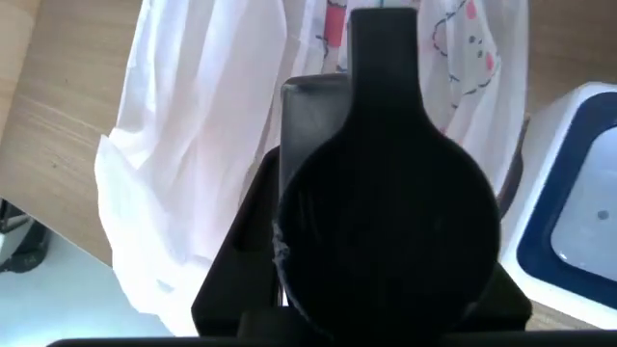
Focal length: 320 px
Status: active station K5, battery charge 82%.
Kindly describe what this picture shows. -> The picture shows a black, rounded object with a straight handle-like part in front of a white plastic bag on a wooden surface, with a white and navy blue item partly visible alongside.
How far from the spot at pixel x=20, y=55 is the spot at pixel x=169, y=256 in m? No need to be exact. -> 0.43
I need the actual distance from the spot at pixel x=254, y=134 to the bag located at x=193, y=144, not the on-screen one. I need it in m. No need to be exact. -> 0.05
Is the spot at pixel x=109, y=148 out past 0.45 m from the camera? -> No.
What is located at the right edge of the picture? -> It is a white object with rounded corners and a navy blue border around a pale panel.
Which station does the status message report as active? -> The status message reports station K5 as active.
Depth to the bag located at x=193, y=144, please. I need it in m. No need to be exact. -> 0.26
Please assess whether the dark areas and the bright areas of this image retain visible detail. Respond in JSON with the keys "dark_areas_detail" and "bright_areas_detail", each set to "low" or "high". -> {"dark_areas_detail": "low", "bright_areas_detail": "high"}
